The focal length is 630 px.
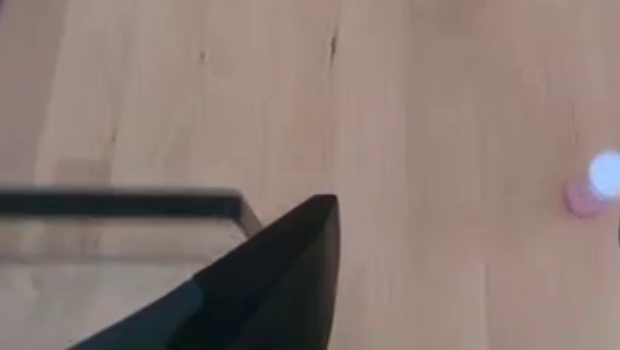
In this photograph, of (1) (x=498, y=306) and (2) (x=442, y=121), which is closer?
(1) (x=498, y=306)

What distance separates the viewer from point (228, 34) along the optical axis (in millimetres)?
448

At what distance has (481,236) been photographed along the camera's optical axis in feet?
1.287

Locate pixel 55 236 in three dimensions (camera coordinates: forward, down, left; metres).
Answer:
(0.426, 0.036, 0.152)

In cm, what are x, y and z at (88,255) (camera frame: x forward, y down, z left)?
(42.0, 4.7, 13.1)

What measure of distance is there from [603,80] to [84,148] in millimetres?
348

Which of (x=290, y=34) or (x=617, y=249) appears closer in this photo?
(x=617, y=249)

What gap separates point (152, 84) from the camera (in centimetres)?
44.5

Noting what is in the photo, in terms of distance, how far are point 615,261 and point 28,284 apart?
1.104 ft

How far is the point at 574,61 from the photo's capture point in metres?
0.412

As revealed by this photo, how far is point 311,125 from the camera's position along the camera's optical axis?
424 mm

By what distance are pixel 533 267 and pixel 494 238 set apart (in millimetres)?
30

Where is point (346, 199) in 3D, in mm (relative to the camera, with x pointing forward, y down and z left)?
(409, 15, -25)

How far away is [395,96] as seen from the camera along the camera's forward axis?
422 mm

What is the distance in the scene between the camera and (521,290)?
1.249 feet

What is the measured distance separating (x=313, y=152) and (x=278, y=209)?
1.66 inches

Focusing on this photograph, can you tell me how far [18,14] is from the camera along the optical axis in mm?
471

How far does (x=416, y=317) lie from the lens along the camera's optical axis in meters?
0.385

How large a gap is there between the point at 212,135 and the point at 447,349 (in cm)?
20.1

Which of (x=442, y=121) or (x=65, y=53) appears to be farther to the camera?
(x=65, y=53)

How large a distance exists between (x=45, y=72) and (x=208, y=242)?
0.164m
